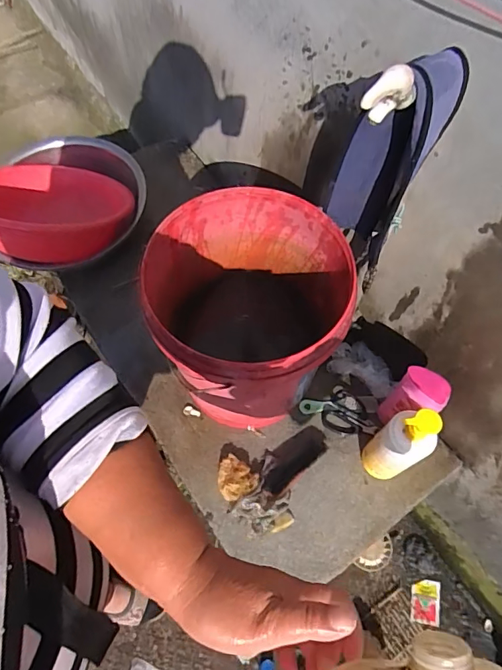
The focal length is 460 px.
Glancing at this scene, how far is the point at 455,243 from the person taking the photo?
663mm

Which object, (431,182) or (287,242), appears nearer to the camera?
(431,182)

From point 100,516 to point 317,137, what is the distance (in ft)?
2.419

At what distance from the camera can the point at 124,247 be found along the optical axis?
114.1 centimetres

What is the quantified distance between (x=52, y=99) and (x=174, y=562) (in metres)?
2.307

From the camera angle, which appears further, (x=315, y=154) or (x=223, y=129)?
(x=223, y=129)

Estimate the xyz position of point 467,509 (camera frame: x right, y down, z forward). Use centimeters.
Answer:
(48.7, 39.3, 104.2)

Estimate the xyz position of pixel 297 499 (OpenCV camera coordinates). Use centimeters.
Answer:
(9.0, 31.6, 89.2)

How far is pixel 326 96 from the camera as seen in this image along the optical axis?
0.756 meters

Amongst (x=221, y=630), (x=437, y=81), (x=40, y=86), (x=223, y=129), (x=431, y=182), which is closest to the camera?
(x=221, y=630)

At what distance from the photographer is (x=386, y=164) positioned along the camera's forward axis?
0.622m

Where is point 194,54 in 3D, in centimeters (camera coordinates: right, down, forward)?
(-13.3, -65.6, 108.5)

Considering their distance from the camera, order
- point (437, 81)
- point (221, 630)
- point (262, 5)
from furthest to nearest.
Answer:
point (262, 5)
point (437, 81)
point (221, 630)

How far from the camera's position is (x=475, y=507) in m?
1.005

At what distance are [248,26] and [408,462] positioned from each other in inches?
32.93

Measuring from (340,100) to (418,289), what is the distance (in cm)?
33.2

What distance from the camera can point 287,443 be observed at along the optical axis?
0.938 meters

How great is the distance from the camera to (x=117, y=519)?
12.13 inches

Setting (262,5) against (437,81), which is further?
(262,5)

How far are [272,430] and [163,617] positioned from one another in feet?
2.070

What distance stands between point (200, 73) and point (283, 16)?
0.395 meters

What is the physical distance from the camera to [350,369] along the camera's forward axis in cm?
99.2

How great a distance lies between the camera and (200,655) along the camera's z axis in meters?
1.158
